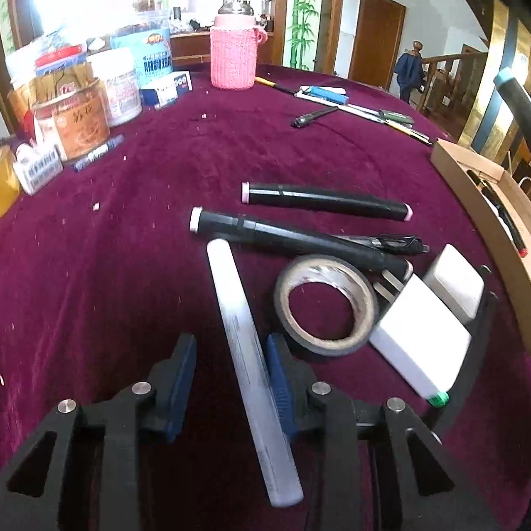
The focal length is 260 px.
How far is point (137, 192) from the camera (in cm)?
19.5
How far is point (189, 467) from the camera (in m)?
0.092
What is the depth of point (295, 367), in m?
0.089
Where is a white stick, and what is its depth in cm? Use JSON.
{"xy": [243, 344], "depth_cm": 11.3}
